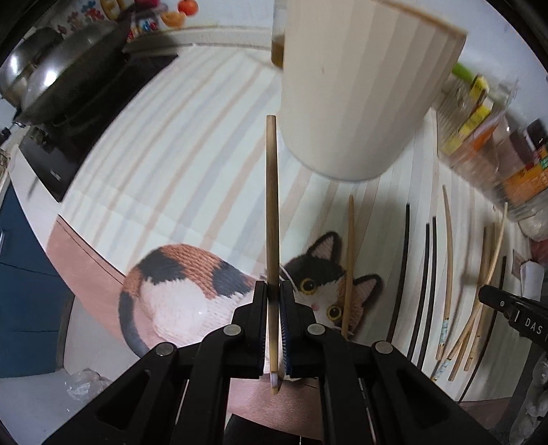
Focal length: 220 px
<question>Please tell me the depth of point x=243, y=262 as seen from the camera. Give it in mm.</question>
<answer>approximately 215 millimetres</answer>
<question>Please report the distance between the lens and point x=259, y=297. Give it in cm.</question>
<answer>approximately 10.1 centimetres</answer>
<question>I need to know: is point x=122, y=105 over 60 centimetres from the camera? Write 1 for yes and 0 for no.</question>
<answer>0</answer>
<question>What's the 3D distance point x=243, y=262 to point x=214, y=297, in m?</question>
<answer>approximately 0.047 metres</answer>
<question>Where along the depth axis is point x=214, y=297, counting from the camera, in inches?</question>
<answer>approximately 8.1 inches</answer>
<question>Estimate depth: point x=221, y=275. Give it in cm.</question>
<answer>approximately 21.2 centimetres</answer>
